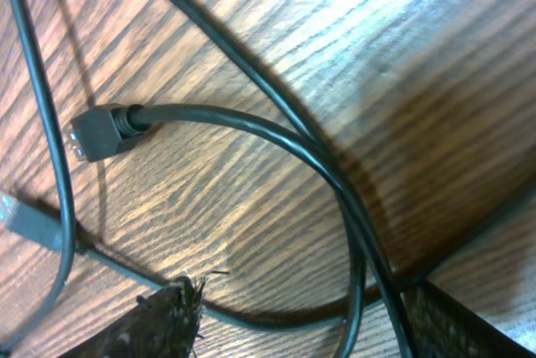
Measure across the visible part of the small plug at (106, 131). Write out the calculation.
True size ≈ 1.6 cm
Edge pixels: (97, 106), (115, 154)
Apparent size = sqrt((115 - 97)^2 + (154 - 106)^2) = 51 px
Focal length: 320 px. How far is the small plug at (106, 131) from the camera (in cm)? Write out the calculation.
Distance = focal length * true size / apparent size = 320 * 1.6 / 51 = 10.0 cm
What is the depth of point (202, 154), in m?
0.11
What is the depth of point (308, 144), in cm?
8.9
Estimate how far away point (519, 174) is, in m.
0.08
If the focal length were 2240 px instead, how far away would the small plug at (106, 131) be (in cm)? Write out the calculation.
Distance = focal length * true size / apparent size = 2240 * 1.6 / 51 = 70.3 cm
